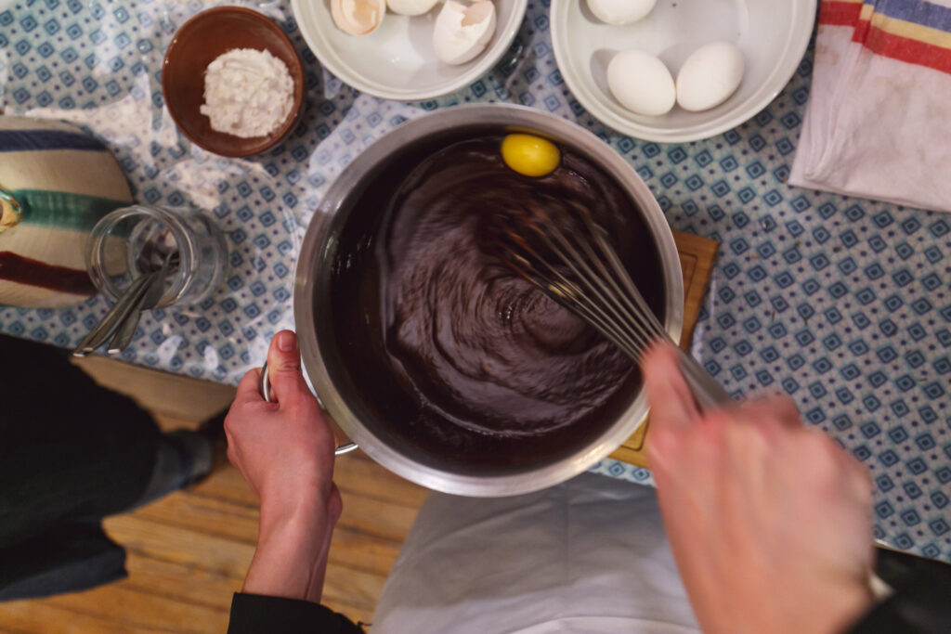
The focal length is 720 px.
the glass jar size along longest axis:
111 mm
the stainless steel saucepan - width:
247 mm
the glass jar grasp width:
78 mm
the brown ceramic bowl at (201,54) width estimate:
114 mm
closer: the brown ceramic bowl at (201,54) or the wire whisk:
The wire whisk
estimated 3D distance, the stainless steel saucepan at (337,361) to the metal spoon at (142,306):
166 mm
